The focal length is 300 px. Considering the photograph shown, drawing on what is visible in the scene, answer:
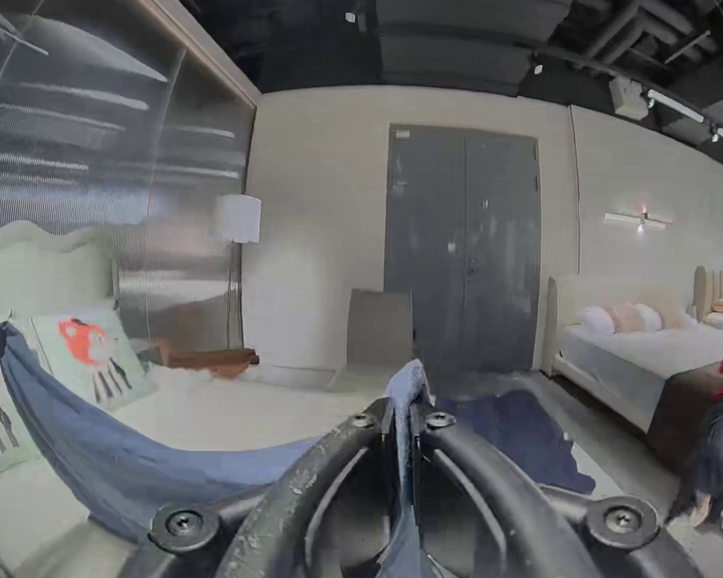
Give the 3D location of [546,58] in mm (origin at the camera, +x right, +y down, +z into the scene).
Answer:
(1914, -2546, 2147)

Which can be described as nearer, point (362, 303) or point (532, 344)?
point (362, 303)

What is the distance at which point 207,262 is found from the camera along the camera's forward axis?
221.0cm

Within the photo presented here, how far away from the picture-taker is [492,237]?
7.974 ft

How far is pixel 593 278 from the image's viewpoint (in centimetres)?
216.7

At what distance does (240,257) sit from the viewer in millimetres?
2709

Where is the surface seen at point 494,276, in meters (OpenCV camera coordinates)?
(1.179, -0.112, 2.458)

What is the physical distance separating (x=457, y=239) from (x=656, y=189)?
8.390 ft

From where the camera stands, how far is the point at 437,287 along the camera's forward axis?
8.282 ft

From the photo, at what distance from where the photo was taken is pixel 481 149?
2.376 metres

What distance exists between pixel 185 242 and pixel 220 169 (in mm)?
767

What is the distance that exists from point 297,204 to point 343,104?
3.511ft

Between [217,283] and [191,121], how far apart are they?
1309 mm

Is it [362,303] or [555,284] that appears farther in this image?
[555,284]

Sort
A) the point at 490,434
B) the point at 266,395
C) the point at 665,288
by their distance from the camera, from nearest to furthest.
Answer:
the point at 490,434, the point at 266,395, the point at 665,288

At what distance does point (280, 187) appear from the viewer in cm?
262.1

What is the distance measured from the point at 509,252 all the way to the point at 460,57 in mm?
1781

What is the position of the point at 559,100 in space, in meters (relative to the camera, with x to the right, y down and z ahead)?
(1.982, -1.985, 2.189)

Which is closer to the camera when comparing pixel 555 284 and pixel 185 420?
pixel 185 420

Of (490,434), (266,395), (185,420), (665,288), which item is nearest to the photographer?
(490,434)

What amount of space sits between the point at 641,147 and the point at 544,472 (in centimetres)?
372.2

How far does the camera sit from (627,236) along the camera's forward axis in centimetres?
217.8

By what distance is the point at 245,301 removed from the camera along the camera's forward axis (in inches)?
105.79
